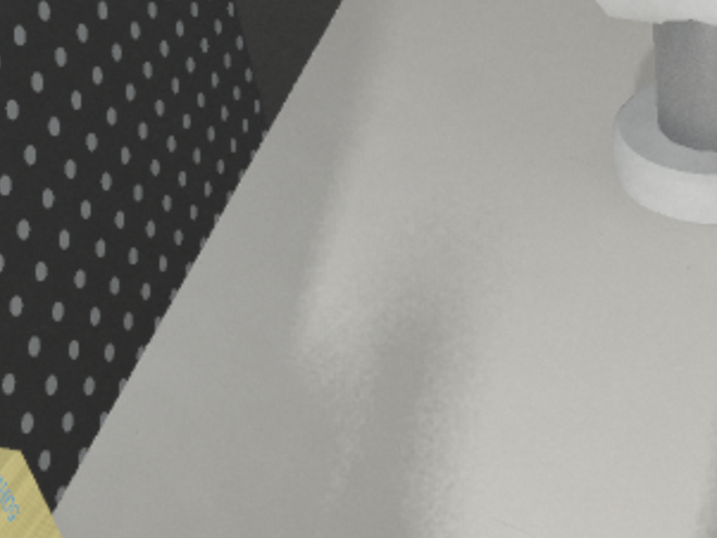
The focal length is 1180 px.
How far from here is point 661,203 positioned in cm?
67.2

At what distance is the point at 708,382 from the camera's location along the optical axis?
57.3 cm

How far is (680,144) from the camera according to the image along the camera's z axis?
0.673 m

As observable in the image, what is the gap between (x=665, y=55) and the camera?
2.119 feet

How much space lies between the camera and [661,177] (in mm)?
660
